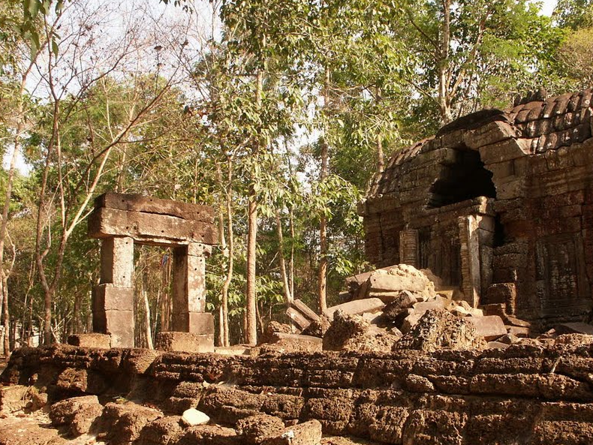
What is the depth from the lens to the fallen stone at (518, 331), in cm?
935.9
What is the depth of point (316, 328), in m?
7.816
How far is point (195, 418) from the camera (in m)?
5.238
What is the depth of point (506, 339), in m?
7.207
